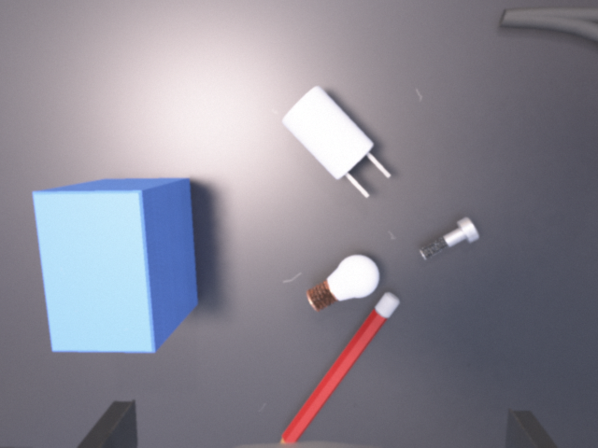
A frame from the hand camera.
Looking at this photo, what's the depth of the point at (x=554, y=18) in inches? 7.9 inches
What depth would a depth sensor at the camera report for the charger at (x=330, y=134) in inches? 7.9 inches
distance from camera to the pencil at (x=341, y=368) in inches? 9.3 inches
The bulb at (x=346, y=283) — depth in inches? 8.6 inches
Estimate how far the pencil at (x=341, y=368) lies from the bolt at (x=453, y=238) in the physical scene. [inches] 3.3 inches
